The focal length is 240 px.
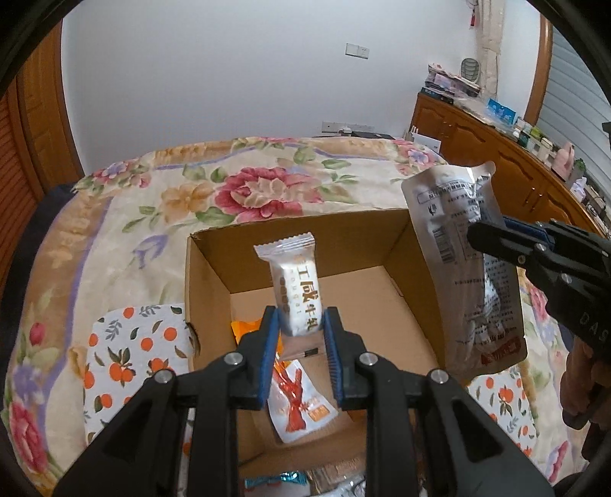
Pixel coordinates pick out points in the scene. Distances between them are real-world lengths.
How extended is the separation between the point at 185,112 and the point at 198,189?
1.036m

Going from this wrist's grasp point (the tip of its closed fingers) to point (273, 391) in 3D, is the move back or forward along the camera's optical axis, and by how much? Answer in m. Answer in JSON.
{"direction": "forward", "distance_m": 0.104}

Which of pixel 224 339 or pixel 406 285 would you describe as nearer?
pixel 224 339

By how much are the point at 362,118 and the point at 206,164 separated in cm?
136.3

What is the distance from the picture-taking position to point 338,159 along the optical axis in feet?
2.361

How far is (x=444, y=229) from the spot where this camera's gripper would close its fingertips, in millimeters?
105

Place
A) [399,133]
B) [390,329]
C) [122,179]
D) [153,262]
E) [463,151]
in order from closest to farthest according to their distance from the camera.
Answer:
[390,329]
[153,262]
[122,179]
[463,151]
[399,133]

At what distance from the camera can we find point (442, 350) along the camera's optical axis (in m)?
0.279

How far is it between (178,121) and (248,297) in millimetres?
1422

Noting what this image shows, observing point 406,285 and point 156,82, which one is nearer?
point 406,285

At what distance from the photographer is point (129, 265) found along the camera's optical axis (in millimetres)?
370

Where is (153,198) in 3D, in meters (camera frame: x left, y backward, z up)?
(0.392, -0.512, 0.145)

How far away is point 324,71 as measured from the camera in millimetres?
1183

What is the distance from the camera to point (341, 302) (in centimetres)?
34.4

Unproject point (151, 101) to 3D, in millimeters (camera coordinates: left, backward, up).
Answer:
(934, -986, 940)

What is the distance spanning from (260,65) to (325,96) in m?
0.492

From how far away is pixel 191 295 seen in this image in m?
0.191

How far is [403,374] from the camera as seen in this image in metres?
0.073

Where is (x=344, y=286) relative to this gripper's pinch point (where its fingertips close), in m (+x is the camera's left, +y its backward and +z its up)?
(-0.065, -0.232, -0.017)

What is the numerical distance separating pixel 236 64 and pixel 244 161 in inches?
37.41

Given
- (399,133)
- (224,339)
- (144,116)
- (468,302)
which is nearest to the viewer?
(468,302)

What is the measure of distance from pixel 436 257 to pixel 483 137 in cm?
149.1

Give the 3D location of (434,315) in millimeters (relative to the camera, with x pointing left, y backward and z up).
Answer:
(-191, -295, -89)

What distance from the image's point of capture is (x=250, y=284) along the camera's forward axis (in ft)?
1.078

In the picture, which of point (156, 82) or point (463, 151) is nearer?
point (156, 82)

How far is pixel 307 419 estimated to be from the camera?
21.5 cm

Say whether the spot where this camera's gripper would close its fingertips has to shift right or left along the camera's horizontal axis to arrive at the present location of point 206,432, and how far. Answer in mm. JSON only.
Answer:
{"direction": "left", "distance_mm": 25}
